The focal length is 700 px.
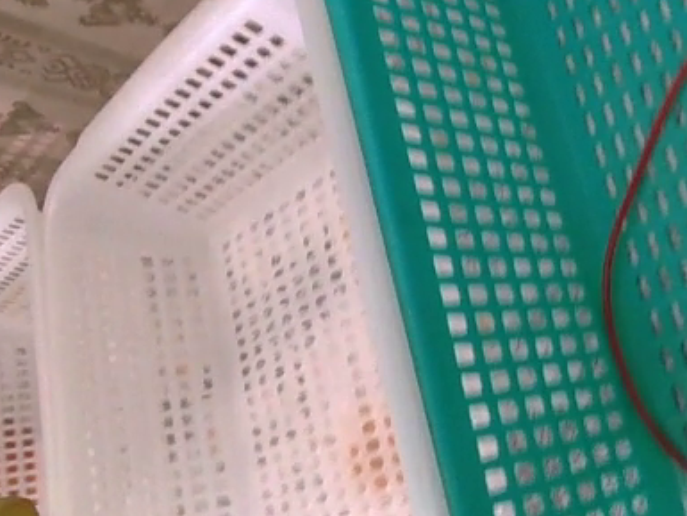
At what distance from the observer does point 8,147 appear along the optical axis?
0.55 metres

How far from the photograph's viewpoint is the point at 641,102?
282 millimetres

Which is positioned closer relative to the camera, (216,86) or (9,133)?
(216,86)

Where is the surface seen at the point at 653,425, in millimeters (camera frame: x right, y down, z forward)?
(120, 65, 261)

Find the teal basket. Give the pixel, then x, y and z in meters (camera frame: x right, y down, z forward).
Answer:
[470,370], at (0.043, 0.038, 0.231)

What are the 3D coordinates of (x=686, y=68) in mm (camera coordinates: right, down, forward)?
(136, -75, 268)

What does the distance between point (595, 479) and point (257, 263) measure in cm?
26.3

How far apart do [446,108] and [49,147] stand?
39.0cm

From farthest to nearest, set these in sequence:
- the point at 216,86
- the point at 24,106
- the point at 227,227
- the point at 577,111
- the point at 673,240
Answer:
the point at 24,106, the point at 227,227, the point at 216,86, the point at 577,111, the point at 673,240

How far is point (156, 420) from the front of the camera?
43.4 centimetres

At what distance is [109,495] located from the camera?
1.326 ft

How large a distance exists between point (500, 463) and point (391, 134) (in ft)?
0.39

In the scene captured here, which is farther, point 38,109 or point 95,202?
point 38,109

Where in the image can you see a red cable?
(611, 250)

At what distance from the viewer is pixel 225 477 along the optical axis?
17.24 inches

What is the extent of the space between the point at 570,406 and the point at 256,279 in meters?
0.24

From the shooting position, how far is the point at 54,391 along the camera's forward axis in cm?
41.4

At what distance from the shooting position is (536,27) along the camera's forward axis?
12.55 inches

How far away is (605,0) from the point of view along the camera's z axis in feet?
0.97
